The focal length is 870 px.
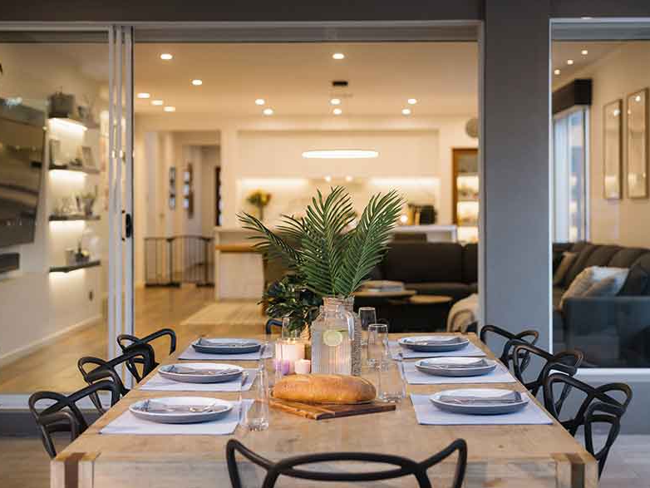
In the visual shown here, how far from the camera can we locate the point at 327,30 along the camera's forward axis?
501 centimetres

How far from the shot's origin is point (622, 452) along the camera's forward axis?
448 cm

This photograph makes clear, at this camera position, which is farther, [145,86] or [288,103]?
[288,103]

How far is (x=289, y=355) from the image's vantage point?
2.71 m

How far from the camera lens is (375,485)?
75.0 inches

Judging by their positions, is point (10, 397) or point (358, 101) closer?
point (10, 397)

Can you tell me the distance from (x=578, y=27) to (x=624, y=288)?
1546 millimetres

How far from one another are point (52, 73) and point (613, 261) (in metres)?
3.50

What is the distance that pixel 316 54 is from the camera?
23.3ft

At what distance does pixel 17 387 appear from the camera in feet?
16.6

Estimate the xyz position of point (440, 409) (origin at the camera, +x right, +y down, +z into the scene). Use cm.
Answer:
(30, 43, 228)

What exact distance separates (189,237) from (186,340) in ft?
23.7

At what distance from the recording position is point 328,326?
258 centimetres

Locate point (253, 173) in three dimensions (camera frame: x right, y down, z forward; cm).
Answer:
(-110, -108, 1335)

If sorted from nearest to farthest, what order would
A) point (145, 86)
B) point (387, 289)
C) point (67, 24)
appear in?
1. point (67, 24)
2. point (387, 289)
3. point (145, 86)

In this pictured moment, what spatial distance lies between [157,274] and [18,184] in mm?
9416

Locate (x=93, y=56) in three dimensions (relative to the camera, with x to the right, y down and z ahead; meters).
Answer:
(-1.34, -1.09, 5.06)

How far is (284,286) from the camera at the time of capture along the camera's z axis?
2.80m

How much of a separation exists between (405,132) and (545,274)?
8605mm

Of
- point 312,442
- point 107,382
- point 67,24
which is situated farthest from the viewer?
point 67,24

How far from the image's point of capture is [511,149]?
16.0 ft

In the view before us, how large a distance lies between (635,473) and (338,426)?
254cm
